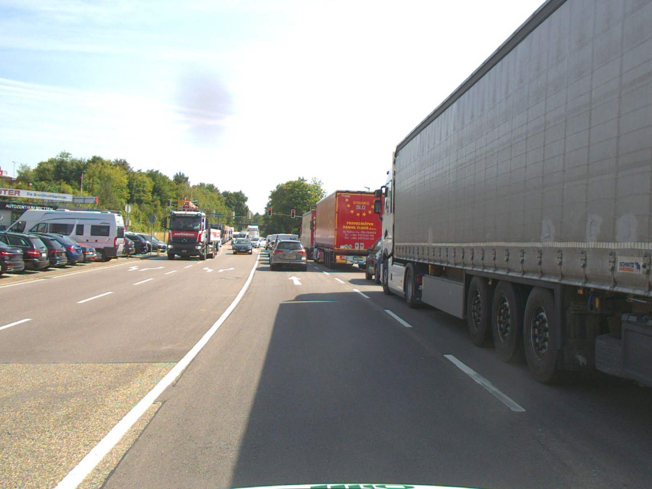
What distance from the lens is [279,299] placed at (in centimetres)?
1729

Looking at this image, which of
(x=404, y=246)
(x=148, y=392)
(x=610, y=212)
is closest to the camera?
(x=610, y=212)

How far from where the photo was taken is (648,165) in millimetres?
4918

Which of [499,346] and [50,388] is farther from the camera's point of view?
[499,346]

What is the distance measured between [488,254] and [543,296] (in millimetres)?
1940

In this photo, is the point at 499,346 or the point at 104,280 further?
the point at 104,280

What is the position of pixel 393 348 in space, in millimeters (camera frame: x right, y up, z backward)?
(966, -1433, -9498)

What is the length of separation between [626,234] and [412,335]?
600cm

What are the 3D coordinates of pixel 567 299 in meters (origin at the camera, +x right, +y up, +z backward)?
(2.44, -0.53, -6.66)

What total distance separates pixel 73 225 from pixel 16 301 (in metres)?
22.6

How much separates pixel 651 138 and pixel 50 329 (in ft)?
32.2

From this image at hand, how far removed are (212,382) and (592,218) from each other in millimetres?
4160

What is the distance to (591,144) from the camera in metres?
6.05

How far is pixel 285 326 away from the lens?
12.0 meters

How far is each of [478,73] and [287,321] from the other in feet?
18.5

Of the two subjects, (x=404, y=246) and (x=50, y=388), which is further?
(x=404, y=246)

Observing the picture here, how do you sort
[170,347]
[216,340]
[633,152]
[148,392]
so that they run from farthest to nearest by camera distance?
1. [216,340]
2. [170,347]
3. [148,392]
4. [633,152]

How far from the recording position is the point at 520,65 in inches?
318

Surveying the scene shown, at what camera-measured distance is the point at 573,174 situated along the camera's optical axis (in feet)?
20.9

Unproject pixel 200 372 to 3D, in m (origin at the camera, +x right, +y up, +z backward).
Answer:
(-1.47, -1.43, -7.71)

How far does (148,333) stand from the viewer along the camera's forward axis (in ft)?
35.4

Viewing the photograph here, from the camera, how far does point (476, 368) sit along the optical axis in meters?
8.05

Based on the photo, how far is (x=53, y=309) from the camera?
1422 centimetres
